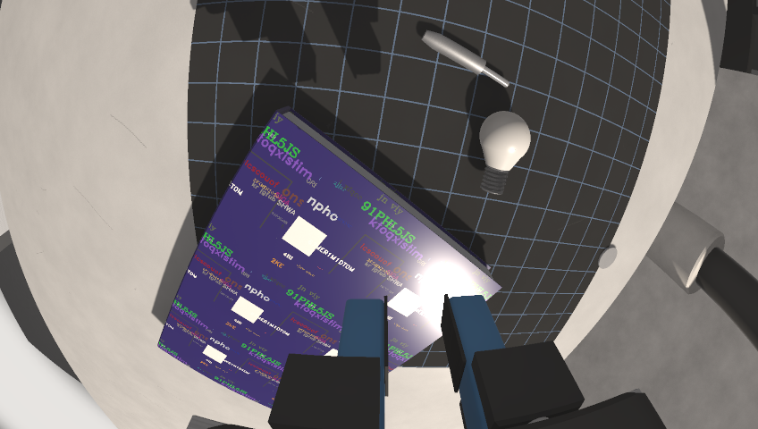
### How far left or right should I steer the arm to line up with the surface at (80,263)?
Taken left-right from the claw, the surface at (80,263) is located 31.6 centimeters to the left.

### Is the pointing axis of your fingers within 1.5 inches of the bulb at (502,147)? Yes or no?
No.

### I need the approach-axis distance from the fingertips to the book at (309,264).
Ignoring sideways offset, the book at (309,264) is ahead of the fingertips along the gripper's pointing direction by 6.0 centimeters.

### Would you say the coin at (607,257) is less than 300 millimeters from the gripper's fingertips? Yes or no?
Yes.

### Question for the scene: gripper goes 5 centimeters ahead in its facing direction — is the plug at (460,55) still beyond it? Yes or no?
Yes.

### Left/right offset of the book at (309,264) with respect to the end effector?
The TCP must translate sideways to align with the book at (309,264), by 5.3 centimeters to the left.

